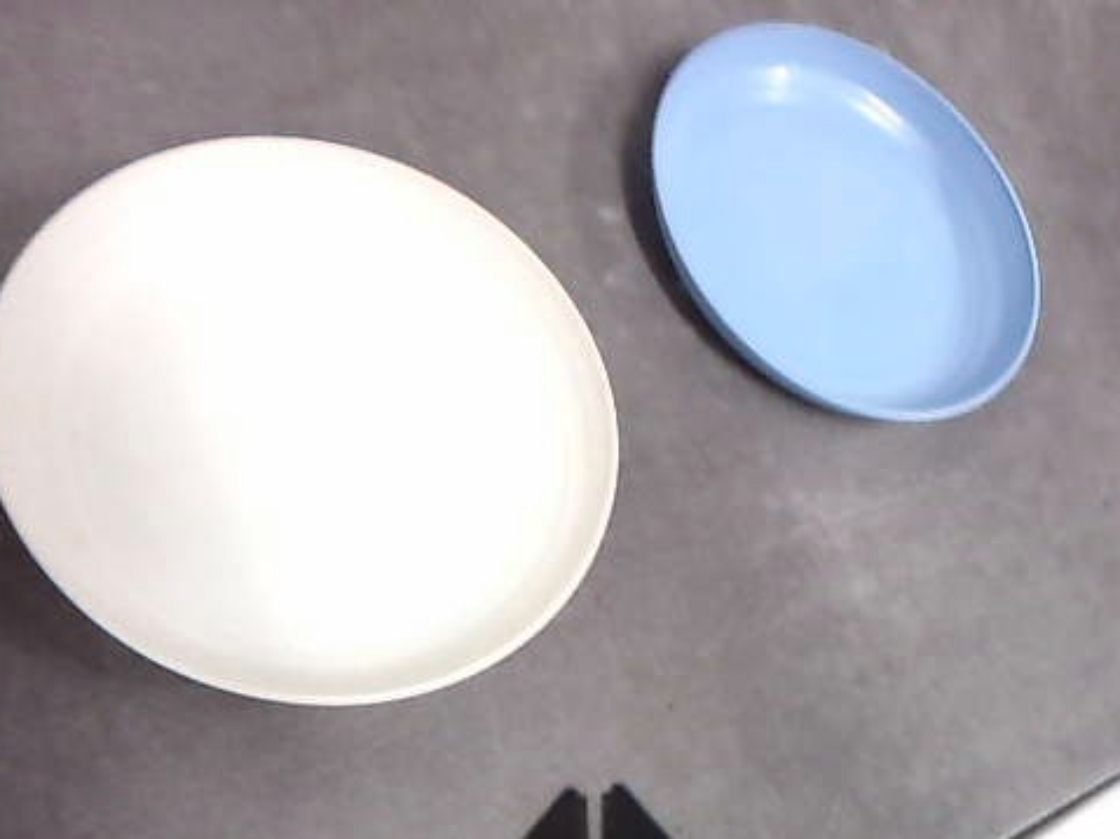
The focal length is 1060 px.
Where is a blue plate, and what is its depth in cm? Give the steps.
Pixel: (844, 219)
Edges: (679, 63), (1004, 388)
Apparent size = √((1004 - 679)² + (388 - 63)²) = 460 px
True size ≈ 20.3 cm
Depth = focal length × true size / apparent size = 1060 × 20.3 / 460 = 46.8 cm
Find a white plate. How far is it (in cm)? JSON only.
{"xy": [294, 420], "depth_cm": 36.9}
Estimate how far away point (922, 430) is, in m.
0.48
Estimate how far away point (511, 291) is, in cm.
40.0
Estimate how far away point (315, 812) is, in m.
0.33
